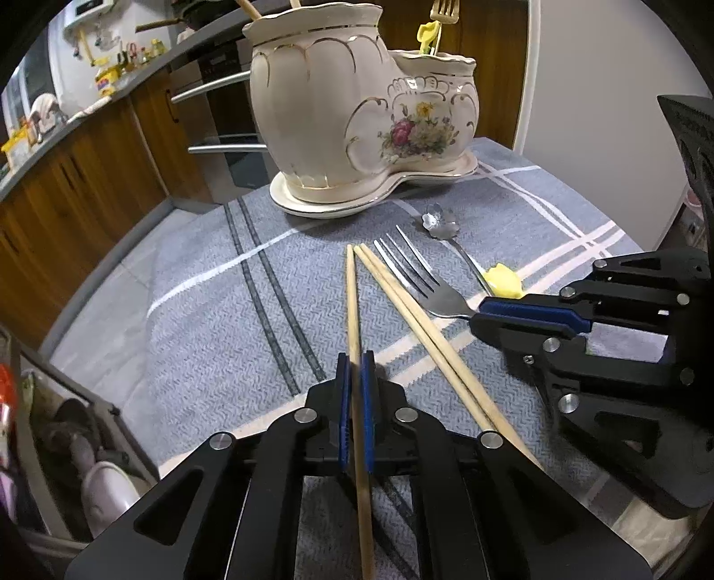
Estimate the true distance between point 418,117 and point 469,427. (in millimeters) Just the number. 185
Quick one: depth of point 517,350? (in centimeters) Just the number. 10.1
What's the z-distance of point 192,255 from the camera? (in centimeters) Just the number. 19.1
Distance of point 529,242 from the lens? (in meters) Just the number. 0.177
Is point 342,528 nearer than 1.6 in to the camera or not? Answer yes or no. no
